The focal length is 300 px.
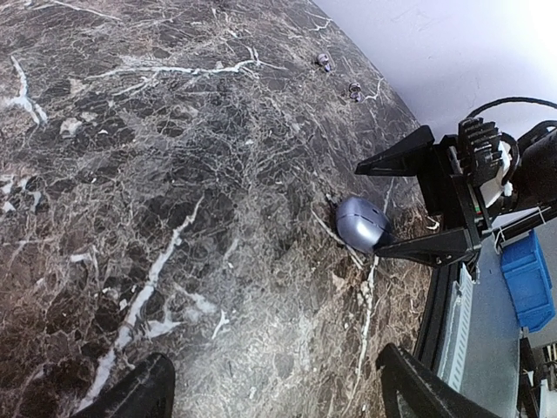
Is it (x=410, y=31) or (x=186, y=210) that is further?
(x=410, y=31)

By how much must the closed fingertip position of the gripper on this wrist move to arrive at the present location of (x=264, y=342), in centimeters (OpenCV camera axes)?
(-0.7, 2.7, 7.9)

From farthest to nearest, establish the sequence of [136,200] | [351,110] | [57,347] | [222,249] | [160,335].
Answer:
[351,110] > [222,249] > [136,200] > [160,335] > [57,347]

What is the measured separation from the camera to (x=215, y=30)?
281mm

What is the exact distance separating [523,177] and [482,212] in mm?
63

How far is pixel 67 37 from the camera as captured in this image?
0.168 m

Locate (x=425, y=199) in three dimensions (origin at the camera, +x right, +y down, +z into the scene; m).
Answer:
(0.158, -0.011, 0.280)

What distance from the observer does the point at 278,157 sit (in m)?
0.250

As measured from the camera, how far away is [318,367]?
186mm

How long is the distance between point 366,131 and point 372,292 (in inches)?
8.87

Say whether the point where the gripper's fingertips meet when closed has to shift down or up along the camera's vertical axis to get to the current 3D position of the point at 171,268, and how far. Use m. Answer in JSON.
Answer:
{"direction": "up", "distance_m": 0.022}

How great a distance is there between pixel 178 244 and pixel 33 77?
15.4 cm

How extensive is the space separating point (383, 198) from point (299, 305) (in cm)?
19.1

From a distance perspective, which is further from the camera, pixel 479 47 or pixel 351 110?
pixel 479 47

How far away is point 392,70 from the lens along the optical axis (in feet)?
2.025

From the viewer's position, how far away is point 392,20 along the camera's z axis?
55.6 cm

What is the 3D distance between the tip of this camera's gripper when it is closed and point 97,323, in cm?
9.2

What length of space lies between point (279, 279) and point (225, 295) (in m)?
0.044

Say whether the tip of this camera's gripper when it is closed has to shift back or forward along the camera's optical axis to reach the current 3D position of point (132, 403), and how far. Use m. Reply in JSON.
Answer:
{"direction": "back", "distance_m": 0.031}

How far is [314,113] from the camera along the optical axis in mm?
319

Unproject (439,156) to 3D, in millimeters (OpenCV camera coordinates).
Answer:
(161, -51, 251)

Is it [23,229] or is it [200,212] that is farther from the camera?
[200,212]

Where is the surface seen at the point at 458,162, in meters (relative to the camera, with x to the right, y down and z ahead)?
(0.171, -0.044, 0.235)

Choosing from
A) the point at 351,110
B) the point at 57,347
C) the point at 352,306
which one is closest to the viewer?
the point at 57,347

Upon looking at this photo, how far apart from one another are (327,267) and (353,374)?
88 millimetres

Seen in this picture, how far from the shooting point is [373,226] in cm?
24.1

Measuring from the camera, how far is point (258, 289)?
0.187 meters
